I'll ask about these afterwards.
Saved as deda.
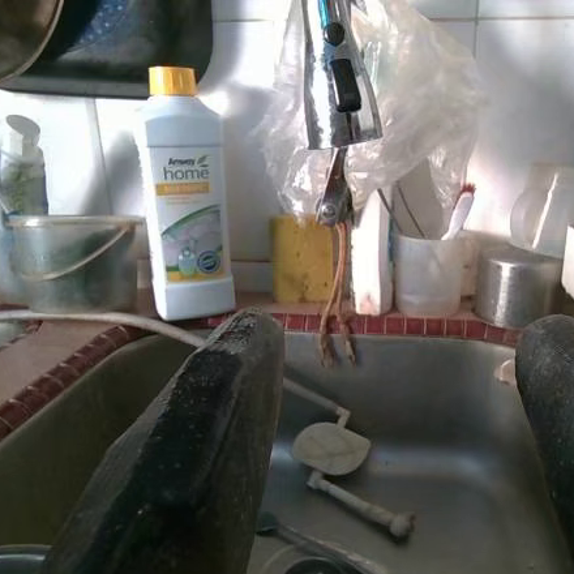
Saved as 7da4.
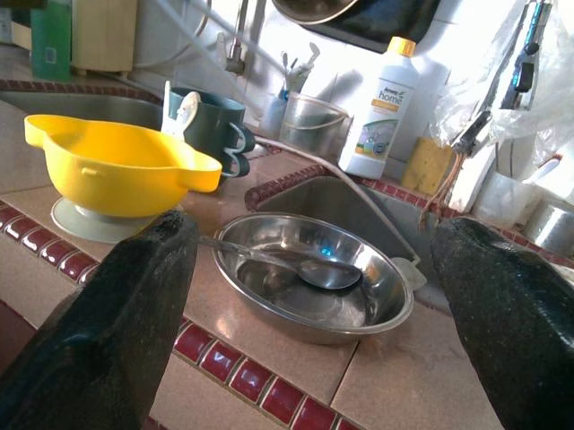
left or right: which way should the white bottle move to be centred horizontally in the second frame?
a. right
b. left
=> b.
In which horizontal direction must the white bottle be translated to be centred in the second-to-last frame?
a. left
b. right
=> b.
